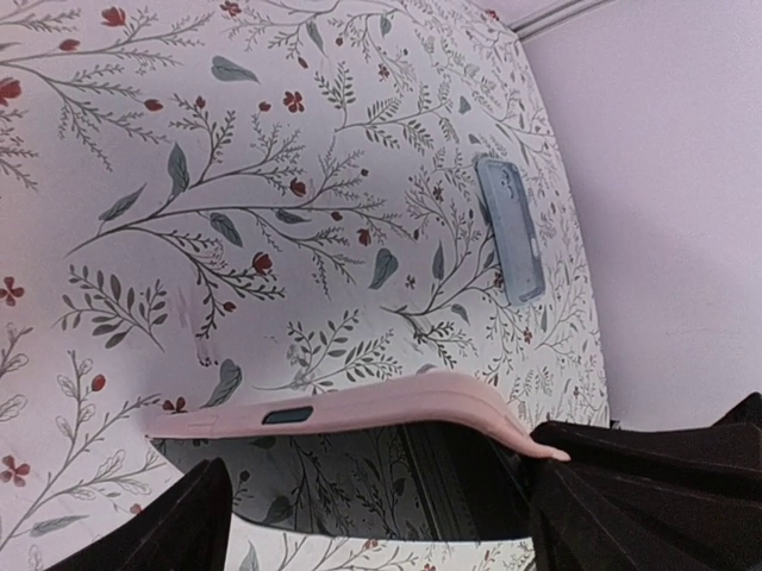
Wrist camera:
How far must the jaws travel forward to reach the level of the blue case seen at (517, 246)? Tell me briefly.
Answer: The blue case seen at (517, 246): 31.1 cm.
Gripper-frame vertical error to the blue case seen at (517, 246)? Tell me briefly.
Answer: You'd move 5.3 cm down.
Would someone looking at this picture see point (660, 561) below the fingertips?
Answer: Yes.
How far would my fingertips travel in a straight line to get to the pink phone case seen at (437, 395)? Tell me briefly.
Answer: 3.3 cm away.
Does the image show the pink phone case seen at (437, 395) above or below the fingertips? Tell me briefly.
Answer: The pink phone case seen at (437, 395) appears above the fingertips in the image.
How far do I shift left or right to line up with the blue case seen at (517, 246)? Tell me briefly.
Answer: It's 14.1 cm to the right.
